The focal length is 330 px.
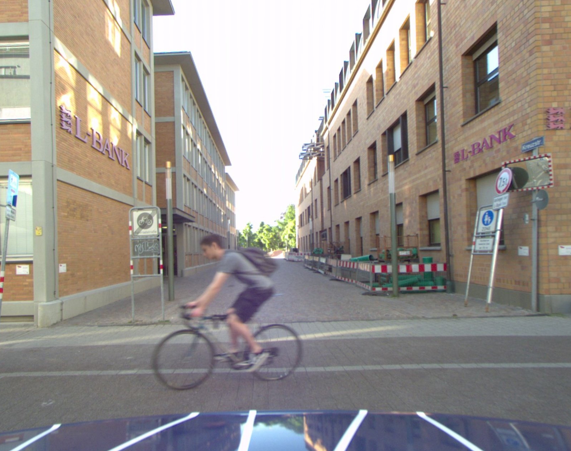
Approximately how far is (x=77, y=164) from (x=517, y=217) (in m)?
11.3

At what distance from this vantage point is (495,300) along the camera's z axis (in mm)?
9203

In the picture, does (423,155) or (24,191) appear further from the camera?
(423,155)

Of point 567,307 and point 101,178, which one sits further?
point 101,178

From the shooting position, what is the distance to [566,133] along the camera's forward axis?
7851 mm

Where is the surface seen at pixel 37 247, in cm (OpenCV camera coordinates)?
(-558, 49, 675)

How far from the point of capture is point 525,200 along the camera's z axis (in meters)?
8.19

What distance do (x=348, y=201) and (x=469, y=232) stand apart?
45.4 feet

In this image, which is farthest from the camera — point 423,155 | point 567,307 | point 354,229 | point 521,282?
point 354,229

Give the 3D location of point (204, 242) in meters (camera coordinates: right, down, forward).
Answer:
(-7.08, 1.43, 27.14)

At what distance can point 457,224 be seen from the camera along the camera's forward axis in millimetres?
10959

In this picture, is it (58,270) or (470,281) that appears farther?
(470,281)

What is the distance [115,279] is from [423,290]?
1026cm

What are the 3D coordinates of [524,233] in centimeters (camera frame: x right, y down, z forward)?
(547, 22, 821)

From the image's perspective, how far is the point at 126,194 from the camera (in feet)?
38.4

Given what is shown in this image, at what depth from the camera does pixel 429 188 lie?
12.6 meters

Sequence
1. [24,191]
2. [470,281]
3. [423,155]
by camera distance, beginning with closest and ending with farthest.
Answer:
[24,191], [470,281], [423,155]

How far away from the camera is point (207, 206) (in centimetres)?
2973

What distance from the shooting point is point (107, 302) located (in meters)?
9.23

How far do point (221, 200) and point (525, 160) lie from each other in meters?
34.1

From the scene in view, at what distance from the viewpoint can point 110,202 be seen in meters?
10.3

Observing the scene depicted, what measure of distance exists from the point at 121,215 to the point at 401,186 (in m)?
11.6

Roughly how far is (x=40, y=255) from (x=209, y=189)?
23.6 meters
